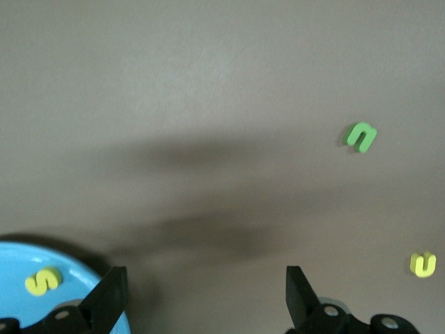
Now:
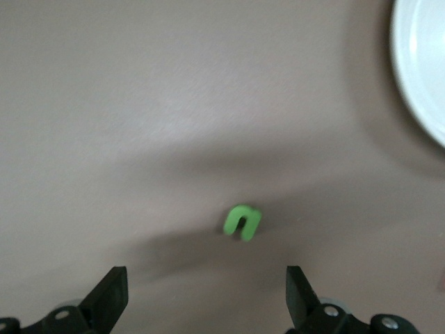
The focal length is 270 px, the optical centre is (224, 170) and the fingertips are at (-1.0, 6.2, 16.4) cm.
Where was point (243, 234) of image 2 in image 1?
[360, 146]
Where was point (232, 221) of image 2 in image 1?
[354, 135]
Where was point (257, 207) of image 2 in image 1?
[371, 127]
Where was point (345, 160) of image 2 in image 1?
out of view
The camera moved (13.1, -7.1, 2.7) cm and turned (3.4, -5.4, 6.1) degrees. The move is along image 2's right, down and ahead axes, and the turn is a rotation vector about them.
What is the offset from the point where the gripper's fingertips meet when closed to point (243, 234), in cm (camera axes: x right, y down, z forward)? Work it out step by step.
Match in image 1: (360, 146)
Lens distortion: small
With the camera's turn undone = (360, 146) rotated by (-3.4, 5.4, -6.1) degrees = (390, 145)
Disparity in x = 390 - 243 = 147 px
Pixels from centre = 390 - 224 = 166 px
Depth = (focal length · move right - pixels from centre · move ahead) / disparity = (270 · 13.1 - 166 · 2.7) / 147 = (3537 - 448.2) / 147 = 3088.8 / 147 = 21.0 cm
Right of the camera = (x - centre x) · depth / focal length = (243 - 224) · 21.0 / 270 = 1.5 cm
Down from the camera = (y - centre y) · depth / focal length = (234 - 170) · 21.0 / 270 = 5.0 cm
Offset = (right, down, depth) - fingertips = (1.5, 5.0, 21.0) - (-1.0, 6.2, 16.4) = (2.5, -1.2, 4.6) cm
If I closed now, would that point be between the fingertips? no
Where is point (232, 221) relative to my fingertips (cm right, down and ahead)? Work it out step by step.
Match in image 1: (354, 135)
Lens distortion: small
With the camera's turn undone = (354, 135) rotated by (-3.4, 5.4, -6.1) degrees = (382, 134)
Disparity in x = 382 - 232 = 150 px
Pixels from centre = 382 - 224 = 158 px
Depth = (focal length · move right - pixels from centre · move ahead) / disparity = (270 · 13.1 - 158 · 2.7) / 150 = (3537 - 426.6) / 150 = 3110.4 / 150 = 20.7 cm
Right of the camera = (x - centre x) · depth / focal length = (232 - 224) · 20.7 / 270 = 0.6 cm
Down from the camera = (y - centre y) · depth / focal length = (221 - 170) · 20.7 / 270 = 3.9 cm
Offset = (right, down, depth) - fingertips = (0.6, 3.9, 20.7) - (-1.0, 6.2, 16.4) = (1.6, -2.3, 4.3) cm
If I closed now, would that point be between the fingertips? no
